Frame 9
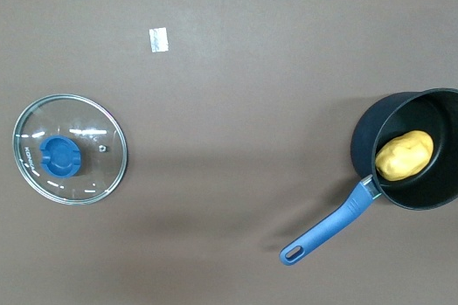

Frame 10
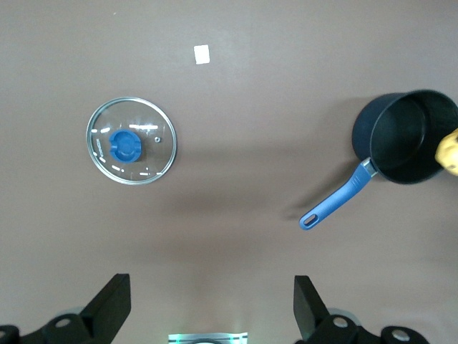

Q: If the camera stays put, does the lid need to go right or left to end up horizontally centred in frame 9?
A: right
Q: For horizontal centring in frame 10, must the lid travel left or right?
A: right
